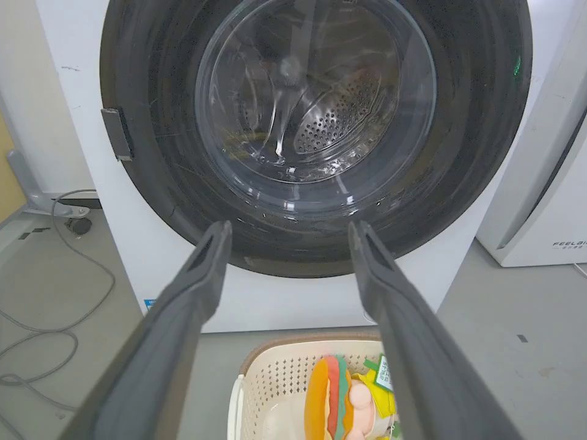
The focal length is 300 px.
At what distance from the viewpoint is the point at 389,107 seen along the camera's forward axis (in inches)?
16.65

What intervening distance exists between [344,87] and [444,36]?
134 millimetres

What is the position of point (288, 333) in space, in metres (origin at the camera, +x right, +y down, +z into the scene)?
(-0.013, 0.243, 0.642)

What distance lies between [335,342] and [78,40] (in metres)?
0.54

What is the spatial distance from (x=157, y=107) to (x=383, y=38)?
0.948 feet

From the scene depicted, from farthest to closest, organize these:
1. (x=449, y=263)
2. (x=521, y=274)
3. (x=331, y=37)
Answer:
(x=521, y=274) → (x=449, y=263) → (x=331, y=37)

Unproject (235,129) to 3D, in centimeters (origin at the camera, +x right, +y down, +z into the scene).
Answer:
(-8.4, -12.9, 42.0)

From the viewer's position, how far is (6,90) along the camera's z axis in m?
0.79

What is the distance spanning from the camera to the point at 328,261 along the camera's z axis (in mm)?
466

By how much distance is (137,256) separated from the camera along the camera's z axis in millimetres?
498

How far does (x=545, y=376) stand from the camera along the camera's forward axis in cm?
60.0

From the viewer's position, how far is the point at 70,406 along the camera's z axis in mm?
536

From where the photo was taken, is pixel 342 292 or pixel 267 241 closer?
pixel 267 241

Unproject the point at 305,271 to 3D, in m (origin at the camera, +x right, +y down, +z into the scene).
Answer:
(0.018, 0.081, 0.474)

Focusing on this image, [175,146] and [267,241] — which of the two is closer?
[175,146]

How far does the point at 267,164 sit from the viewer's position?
46.0cm

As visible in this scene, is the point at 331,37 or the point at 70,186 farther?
the point at 70,186

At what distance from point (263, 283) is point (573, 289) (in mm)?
862

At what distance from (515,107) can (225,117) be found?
0.36 metres

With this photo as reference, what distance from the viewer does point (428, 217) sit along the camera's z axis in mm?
429

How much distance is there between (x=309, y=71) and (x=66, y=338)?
2.434 ft

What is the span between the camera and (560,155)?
65.3 cm

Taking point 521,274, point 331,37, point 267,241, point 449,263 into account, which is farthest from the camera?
point 521,274
